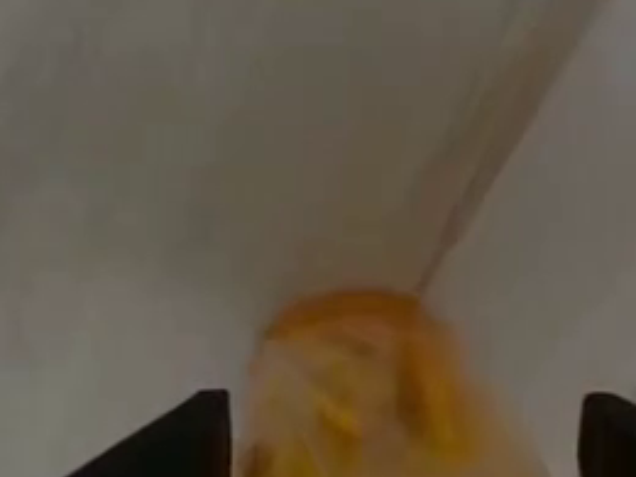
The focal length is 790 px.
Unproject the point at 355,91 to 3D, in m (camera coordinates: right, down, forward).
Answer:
(0.006, -0.022, 0.121)

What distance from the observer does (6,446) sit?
0.137 m

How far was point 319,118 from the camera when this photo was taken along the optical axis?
0.122 metres

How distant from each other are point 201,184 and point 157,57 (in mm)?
20

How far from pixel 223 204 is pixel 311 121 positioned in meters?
0.019

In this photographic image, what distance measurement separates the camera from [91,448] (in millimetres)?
138

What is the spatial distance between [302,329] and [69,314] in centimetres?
3.8

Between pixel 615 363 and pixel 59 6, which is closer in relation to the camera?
pixel 59 6

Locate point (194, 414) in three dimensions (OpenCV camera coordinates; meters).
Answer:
(-0.015, 0.021, 0.095)

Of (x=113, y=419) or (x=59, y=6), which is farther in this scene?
(x=113, y=419)

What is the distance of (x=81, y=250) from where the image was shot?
126mm

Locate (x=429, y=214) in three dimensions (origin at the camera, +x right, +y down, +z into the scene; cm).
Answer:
(1.8, -0.4, 12.8)

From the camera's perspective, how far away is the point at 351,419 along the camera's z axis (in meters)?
0.093

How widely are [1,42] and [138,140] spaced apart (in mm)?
23

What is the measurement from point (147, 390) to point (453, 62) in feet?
0.241

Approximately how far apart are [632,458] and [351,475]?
0.034 metres

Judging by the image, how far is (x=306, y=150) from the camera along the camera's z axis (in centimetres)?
12.3

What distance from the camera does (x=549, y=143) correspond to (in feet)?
0.410

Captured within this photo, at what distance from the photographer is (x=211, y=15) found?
0.116 m

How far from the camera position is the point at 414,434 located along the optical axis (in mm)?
87
